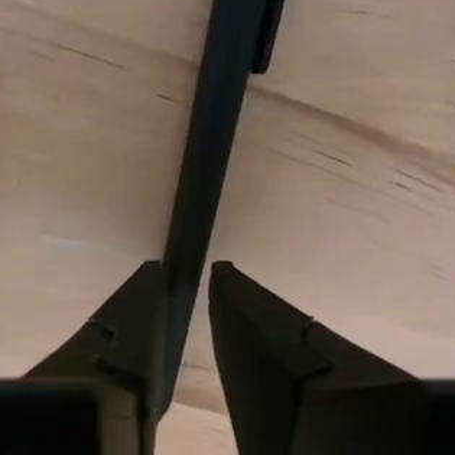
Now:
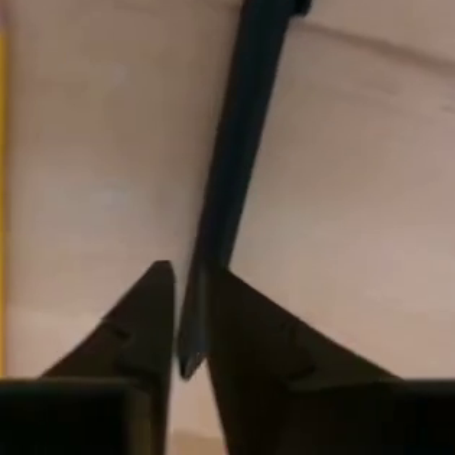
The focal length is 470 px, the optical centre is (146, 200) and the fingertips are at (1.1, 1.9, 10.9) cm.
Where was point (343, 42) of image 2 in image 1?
[299, 111]
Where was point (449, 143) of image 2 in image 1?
[396, 217]
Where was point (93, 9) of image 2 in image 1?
[59, 58]
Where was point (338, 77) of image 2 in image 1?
[294, 144]
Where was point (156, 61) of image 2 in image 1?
[117, 114]
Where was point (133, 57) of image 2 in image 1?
[95, 108]
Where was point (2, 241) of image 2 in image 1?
out of view
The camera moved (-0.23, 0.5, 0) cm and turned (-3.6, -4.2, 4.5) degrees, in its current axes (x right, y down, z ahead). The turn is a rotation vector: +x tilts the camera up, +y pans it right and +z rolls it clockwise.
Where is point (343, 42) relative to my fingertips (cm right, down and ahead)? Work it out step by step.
Match in image 1: (299, 111)
Lens distortion: small, but the shift is too small to rely on once the turn is undone
Depth ≈ 9.9 cm
Right of the camera = (x - centre x) × depth / focal length = (343 - 146) × 9.9 / 470 = 4.1 cm
Down from the camera = (y - centre y) × depth / focal length = (42 - 200) × 9.9 / 470 = -3.3 cm
From the fingertips = (right, down, depth) - fingertips = (4.1, -3.3, 9.9) - (1.1, 1.9, 10.9) = (3.0, -5.2, -1.0) cm
Between the fingers? no
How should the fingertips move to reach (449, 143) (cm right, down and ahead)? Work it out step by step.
Match in image 1: (396, 217)
Lens distortion: small
Corrected for the turn = (396, 217) rotated by (3.6, 4.2, -4.5) degrees = (442, 166)
Parallax in y = 166 - 143 = 23 px
Pixels from centre = 166 - 200 = -34 px
Depth = (focal length × move down - pixels from centre × move ahead) / parallax = (470 × 0.5 - (-34) × 0) / 23 = (235 - 0) / 23 = 235 / 23 = 10.2 cm
Right of the camera = (x - centre x) × depth / focal length = (449 - 146) × 10.2 / 470 = 6.6 cm
Down from the camera = (y - centre y) × depth / focal length = (143 - 200) × 10.2 / 470 = -1.2 cm
From the fingertips = (right, down, depth) - fingertips = (6.6, -1.2, 10.2) - (1.1, 1.9, 10.9) = (5.5, -3.1, -0.7) cm
Between the fingers? no
